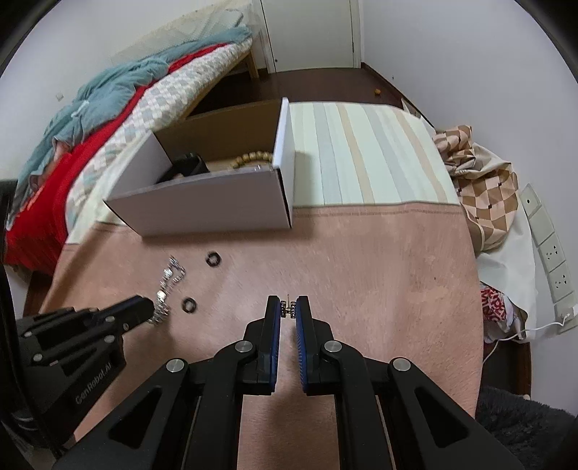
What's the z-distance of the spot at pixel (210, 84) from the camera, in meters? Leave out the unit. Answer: 0.743
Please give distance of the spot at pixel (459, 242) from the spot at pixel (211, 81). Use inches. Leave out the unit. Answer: 41.0
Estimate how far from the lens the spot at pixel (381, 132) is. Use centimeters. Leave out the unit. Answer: 25.0
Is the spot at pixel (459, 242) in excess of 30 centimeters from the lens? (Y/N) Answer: N
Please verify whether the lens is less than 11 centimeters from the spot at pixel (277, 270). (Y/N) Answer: N
